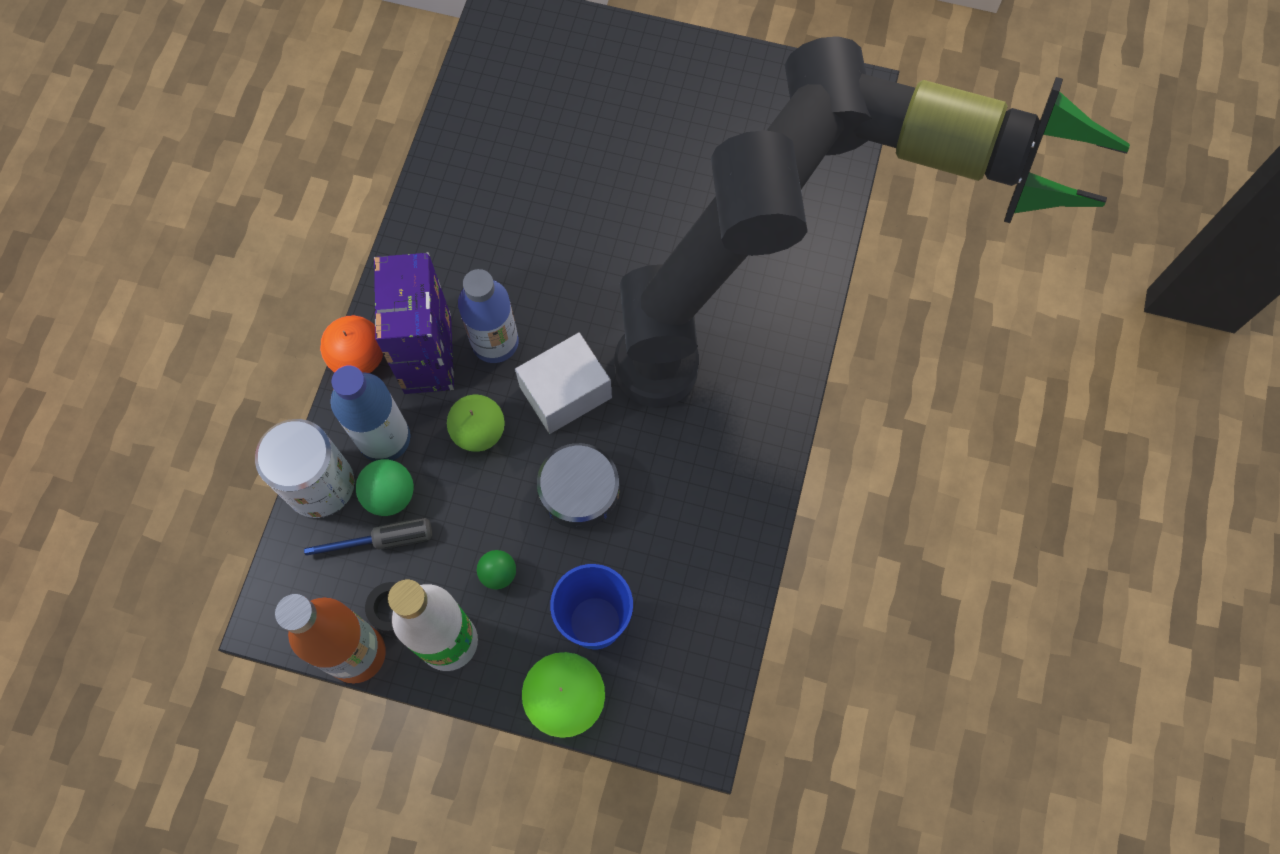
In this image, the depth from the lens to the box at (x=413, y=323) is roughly 46in.
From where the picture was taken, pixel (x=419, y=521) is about 48in away.
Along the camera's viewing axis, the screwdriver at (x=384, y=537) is 48in out.
